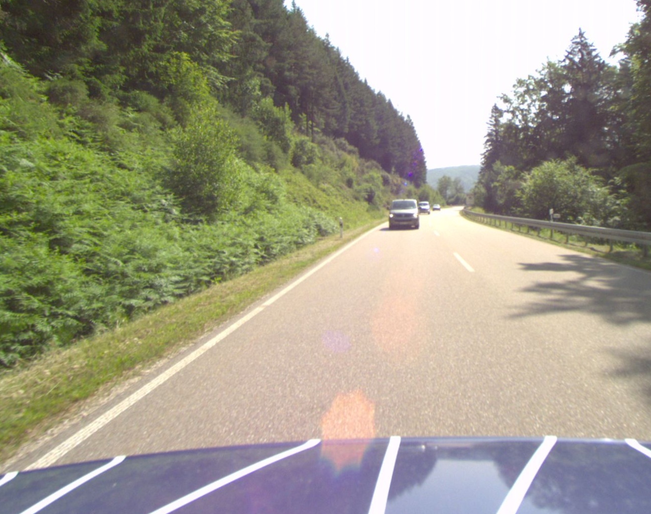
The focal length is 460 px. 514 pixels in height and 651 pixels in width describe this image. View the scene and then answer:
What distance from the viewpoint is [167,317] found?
8505mm

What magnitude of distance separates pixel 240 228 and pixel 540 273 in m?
10.6

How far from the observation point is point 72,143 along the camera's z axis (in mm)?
14936

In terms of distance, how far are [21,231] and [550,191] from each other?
3589 cm

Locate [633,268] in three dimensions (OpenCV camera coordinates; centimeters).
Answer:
(752, 31, 1022)

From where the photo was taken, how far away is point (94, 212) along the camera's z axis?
1071 cm

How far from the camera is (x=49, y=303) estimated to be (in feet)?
23.4

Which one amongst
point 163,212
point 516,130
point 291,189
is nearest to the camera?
point 163,212

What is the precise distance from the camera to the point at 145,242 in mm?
10656

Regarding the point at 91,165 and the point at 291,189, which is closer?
the point at 91,165

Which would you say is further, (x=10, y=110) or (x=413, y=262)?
(x=413, y=262)

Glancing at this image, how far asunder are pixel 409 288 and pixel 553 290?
2.74 metres

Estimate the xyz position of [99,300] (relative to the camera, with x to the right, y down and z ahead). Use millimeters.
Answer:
(-3267, 600, 7605)

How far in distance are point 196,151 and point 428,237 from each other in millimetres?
11239

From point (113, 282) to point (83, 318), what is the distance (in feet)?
3.46

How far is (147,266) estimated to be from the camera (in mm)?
9332

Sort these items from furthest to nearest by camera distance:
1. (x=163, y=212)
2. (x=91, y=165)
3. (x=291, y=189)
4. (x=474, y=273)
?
1. (x=291, y=189)
2. (x=163, y=212)
3. (x=91, y=165)
4. (x=474, y=273)

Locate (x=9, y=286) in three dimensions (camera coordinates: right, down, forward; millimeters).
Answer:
(-4295, 364, 7294)

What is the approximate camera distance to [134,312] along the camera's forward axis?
26.7ft

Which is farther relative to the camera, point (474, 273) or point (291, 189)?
point (291, 189)

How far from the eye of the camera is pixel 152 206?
43.8 feet

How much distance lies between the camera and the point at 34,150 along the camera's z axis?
11.0 metres

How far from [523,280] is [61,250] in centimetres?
878
